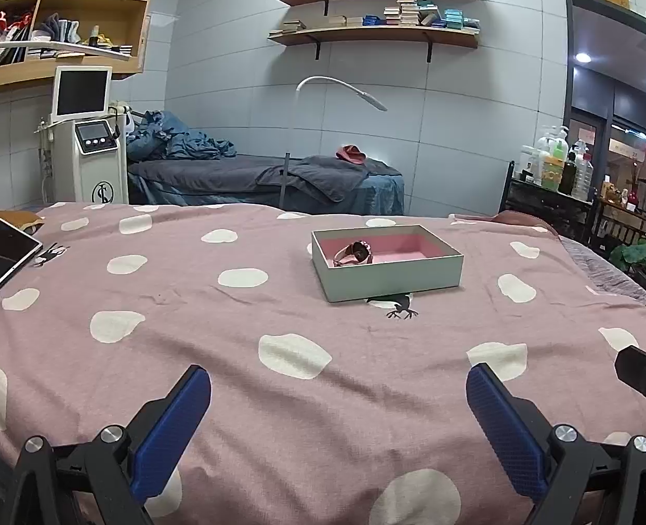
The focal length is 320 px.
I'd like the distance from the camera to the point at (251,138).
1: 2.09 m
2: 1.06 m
1
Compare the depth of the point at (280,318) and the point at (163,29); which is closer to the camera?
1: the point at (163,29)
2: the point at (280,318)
2
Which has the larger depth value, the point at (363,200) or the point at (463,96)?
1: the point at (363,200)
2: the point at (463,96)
2
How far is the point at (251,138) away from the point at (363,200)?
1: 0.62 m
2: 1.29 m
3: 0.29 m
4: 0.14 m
2
